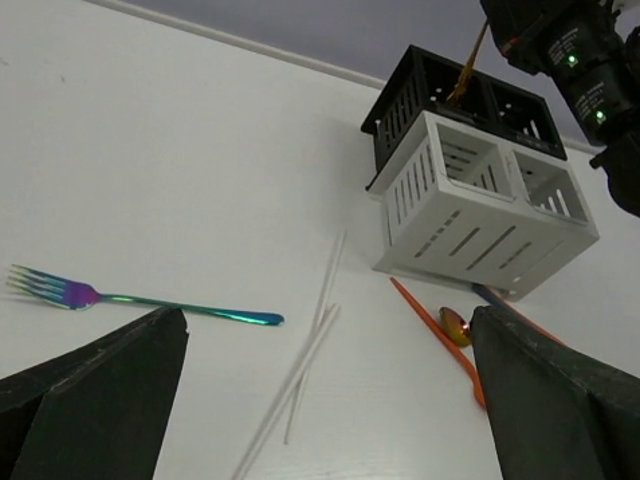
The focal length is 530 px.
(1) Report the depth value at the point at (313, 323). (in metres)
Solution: The depth is 0.474 metres.
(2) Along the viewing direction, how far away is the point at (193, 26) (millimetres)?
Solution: 666 millimetres, roughly.
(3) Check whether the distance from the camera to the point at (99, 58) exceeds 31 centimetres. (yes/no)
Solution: yes
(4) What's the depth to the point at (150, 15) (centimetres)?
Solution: Around 64.7 centimetres.
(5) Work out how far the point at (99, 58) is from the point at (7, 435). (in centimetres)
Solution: Straight line: 57.1 centimetres.
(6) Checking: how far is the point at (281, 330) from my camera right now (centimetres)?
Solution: 45.6 centimetres from the camera.
